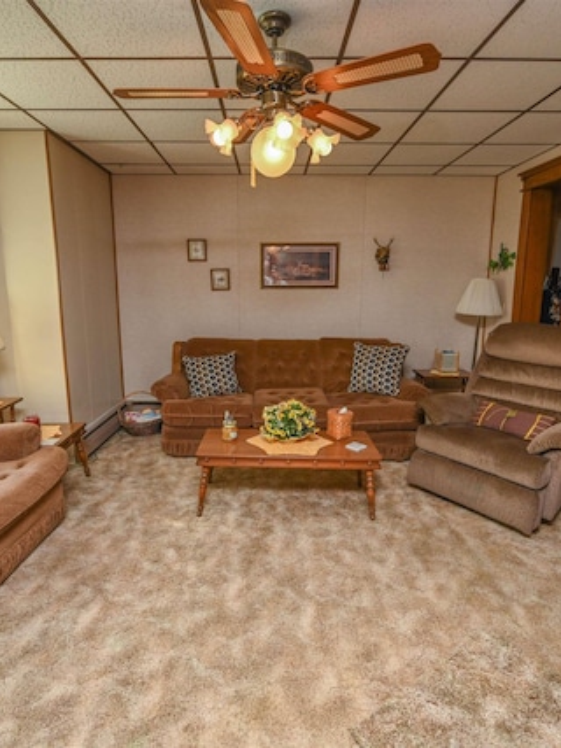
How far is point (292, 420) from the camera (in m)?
2.84
